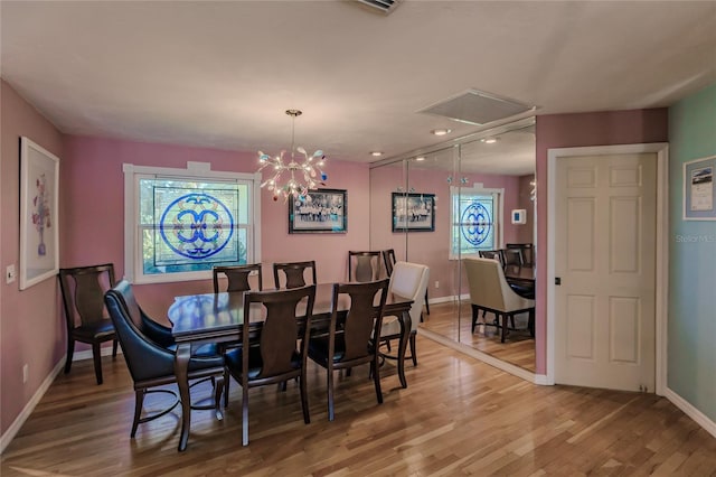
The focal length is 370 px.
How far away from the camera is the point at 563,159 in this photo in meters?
3.16

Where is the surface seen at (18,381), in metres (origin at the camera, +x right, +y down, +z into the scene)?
(-2.38, 1.00, 2.56)

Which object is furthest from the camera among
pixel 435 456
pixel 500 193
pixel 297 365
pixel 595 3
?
pixel 500 193

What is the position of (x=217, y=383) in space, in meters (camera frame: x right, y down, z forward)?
(-1.08, 1.12, 2.82)

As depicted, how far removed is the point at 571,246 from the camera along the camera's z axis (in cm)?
318

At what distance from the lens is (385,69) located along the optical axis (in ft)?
7.28

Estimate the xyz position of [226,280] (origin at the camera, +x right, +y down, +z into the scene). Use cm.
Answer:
(-161, 51, 448)

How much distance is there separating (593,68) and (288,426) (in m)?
3.05

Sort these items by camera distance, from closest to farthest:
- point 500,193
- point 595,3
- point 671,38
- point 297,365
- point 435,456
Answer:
1. point 595,3
2. point 671,38
3. point 435,456
4. point 297,365
5. point 500,193

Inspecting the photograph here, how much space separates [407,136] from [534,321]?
2218 mm

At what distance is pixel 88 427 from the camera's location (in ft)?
8.46

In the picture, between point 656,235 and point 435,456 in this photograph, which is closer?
point 435,456

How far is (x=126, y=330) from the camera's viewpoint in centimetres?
232

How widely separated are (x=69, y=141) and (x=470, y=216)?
437cm

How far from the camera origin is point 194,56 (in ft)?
6.68

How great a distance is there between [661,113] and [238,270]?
4.08 metres

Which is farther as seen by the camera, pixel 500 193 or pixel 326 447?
pixel 500 193

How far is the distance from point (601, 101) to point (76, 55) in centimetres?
349

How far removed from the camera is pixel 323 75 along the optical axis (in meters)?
2.30

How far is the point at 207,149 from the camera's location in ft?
14.5

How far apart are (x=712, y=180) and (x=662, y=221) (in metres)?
0.52

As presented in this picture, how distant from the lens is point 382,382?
10.9ft
